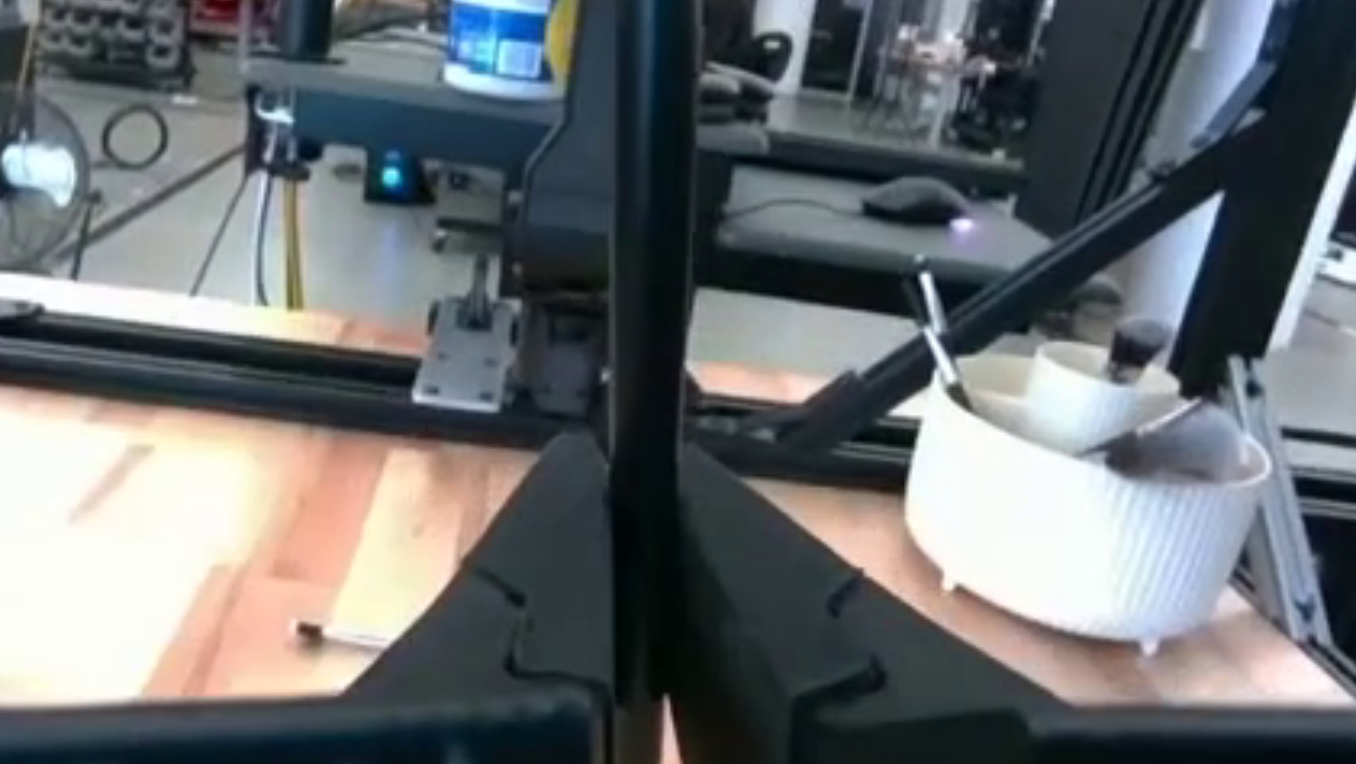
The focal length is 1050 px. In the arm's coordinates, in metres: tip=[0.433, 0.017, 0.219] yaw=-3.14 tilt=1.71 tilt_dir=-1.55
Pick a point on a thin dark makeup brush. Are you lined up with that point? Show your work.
Thin dark makeup brush: pixel (642, 104)
Where the gripper would land if lowered vertically: below the picture
Gap right in the picture ~ -0.007 m
Gap up in the picture ~ -0.015 m (as if seen from straight overhead; perspective puts the point's pixel above the landing spot)
Picture right, in the arm's axes = (cos(yaw), sin(yaw)) = (cos(-3.14), sin(-3.14)) = (-1.000, -0.002)
Picture up, in the arm's axes = (-sin(yaw), cos(yaw)) = (0.002, -1.000)
Move = gap right * picture right + gap up * picture up = -0.007 * (-1.000, -0.002) + (-0.015) * (0.002, -1.000) = (0.007, 0.015) m
Goal = tip + move = (0.433, 0.017) + (0.007, 0.015) = (0.440, 0.032) m
Distance to move = sqrt(0.007**2 + 0.015**2) = 0.017 m
Lined up (within 0.02 m)? 0.017 < 0.02, so yes
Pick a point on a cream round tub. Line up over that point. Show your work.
Cream round tub: pixel (1087, 507)
Where the gripper would land if lowered vertically: below the picture
Gap right in the picture ~ 0.228 m
Gap up in the picture ~ 0.306 m
Picture right, in the arm's axes = (cos(yaw), sin(yaw)) = (cos(-3.14), sin(-3.14)) = (-1.000, -0.002)
Picture up, in the arm's axes = (-sin(yaw), cos(yaw)) = (0.002, -1.000)
Move = gap right * picture right + gap up * picture up = 0.228 * (-1.000, -0.002) + 0.306 * (0.002, -1.000) = (-0.227, -0.306) m
Goal = tip + move = (0.433, 0.017) + (-0.227, -0.306) = (0.206, -0.289) m
Distance to move = sqrt((-0.227)**2 + (-0.306)**2) = 0.381 m
Already lined up (within 0.02 m)? 0.381 >= 0.02, so no
